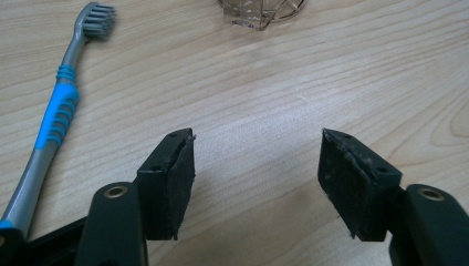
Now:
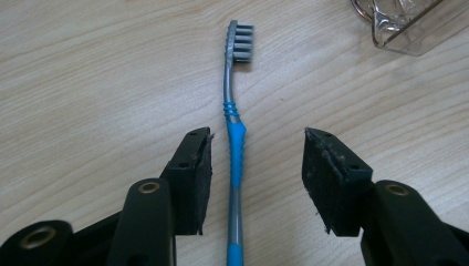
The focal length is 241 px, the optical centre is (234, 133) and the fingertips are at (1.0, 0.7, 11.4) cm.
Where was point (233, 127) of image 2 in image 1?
[58, 87]
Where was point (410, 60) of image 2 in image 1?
[268, 44]
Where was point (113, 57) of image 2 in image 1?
out of view
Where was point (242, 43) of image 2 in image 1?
[96, 17]
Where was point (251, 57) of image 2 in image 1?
[108, 34]
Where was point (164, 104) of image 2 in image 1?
out of view
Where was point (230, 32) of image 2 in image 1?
[86, 8]
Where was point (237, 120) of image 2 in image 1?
[67, 82]
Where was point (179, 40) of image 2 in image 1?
[40, 20]
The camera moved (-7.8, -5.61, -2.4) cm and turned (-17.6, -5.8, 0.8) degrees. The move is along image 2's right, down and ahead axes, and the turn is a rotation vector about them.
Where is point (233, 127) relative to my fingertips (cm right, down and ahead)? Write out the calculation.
In image 1: (58, 87)
Lens distortion: small
Without the rotation = (58, 87) rotated by (17.6, 5.8, -0.8) degrees = (75, 12)
Shift in x = 75 − 233 = -158 px
Pixels from centre = 75 − 234 = -159 px
Depth = (focal length × move right − pixels from centre × move ahead) ÷ shift = (241 × (-7.8) − (-159) × (-2.4)) ÷ (-158) = (-1879.8 − 381.6) ÷ (-158) = -2261.4 ÷ (-158) = 14.3 cm
Right of the camera = (x − centre x) × depth ÷ focal length = (233 − 234) × 14.3 ÷ 241 = -0.1 cm
Down from the camera = (y − centre y) × depth ÷ focal length = (127 − 133) × 14.3 ÷ 241 = -0.4 cm
Offset = (right, down, depth) − fingertips = (-0.1, -0.4, 14.3) − (1.0, 0.7, 11.4) = (-1.1, -1.1, 2.9) cm
Between the fingers? no
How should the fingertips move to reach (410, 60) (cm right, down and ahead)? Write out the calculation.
In image 1: (268, 44)
Lens distortion: small
Without the rotation = (268, 44) rotated by (17.6, 5.8, -0.8) degrees = (300, -59)
Shift in y = -59 − 60 = -119 px
Pixels from centre = -59 − 133 = -192 px
Depth = (focal length × move down − pixels from centre × move ahead) ÷ shift = (241 × (-5.61) − (-192) × (-2.4)) ÷ (-119) = (-1352.01 − 460.8) ÷ (-119) = -1812.81 ÷ (-119) = 15.2 cm
Right of the camera ≈ 11.3 cm
Down from the camera ≈ -4.6 cm
Offset = (right, down, depth) − fingertips = (11.3, -4.6, 15.2) − (1.0, 0.7, 11.4) = (10.3, -5.3, 3.8) cm
Between the fingers? no
